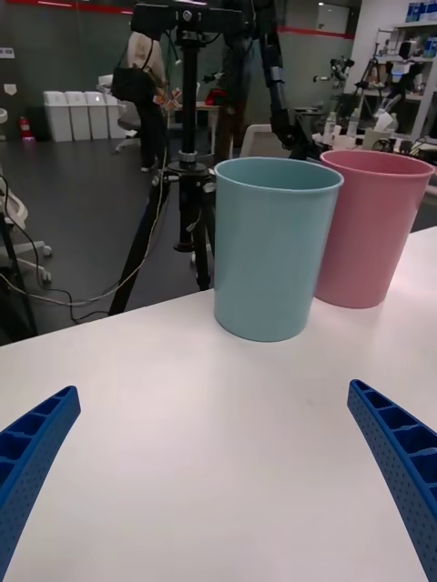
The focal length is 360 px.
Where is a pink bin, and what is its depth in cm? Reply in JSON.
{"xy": [373, 237], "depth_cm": 52.5}
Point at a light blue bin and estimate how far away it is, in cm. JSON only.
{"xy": [268, 255], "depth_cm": 43.9}
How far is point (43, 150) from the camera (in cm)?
539.7
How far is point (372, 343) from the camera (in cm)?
52.3
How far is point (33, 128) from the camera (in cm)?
567.1
